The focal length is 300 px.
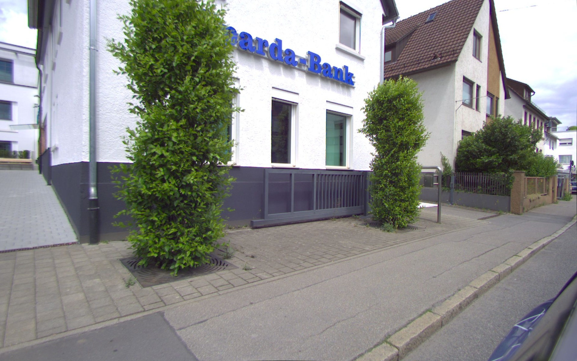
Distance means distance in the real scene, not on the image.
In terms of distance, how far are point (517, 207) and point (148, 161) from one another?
14645mm

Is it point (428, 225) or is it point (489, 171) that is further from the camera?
point (489, 171)

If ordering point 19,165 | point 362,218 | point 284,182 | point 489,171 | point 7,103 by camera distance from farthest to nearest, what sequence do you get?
point 7,103 > point 19,165 > point 489,171 > point 362,218 > point 284,182

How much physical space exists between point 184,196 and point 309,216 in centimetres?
455

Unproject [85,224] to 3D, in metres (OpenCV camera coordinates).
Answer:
(-3.35, 0.77, 5.01)

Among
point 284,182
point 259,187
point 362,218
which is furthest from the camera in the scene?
point 362,218

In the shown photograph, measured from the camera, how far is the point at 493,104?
1985cm

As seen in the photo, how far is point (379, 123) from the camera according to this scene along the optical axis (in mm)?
7960

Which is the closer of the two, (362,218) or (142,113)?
(142,113)

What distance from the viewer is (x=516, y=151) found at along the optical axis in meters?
13.4

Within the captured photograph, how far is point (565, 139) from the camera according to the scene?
58311mm

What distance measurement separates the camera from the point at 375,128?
26.2 ft

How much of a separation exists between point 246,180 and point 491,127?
1313 centimetres

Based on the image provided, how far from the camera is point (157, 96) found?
3.99 metres

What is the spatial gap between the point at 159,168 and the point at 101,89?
2549 millimetres

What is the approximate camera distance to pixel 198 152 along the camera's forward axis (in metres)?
3.89

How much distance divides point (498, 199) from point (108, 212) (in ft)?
48.6

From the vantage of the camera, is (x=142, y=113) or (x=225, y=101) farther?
(x=225, y=101)

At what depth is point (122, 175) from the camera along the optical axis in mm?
3667

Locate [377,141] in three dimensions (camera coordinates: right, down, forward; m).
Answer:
(2.42, -0.88, 7.76)

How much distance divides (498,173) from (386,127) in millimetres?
8912

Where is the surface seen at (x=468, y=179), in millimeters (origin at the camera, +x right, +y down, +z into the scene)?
(8730, 127, 14207)

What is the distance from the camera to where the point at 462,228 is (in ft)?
26.2
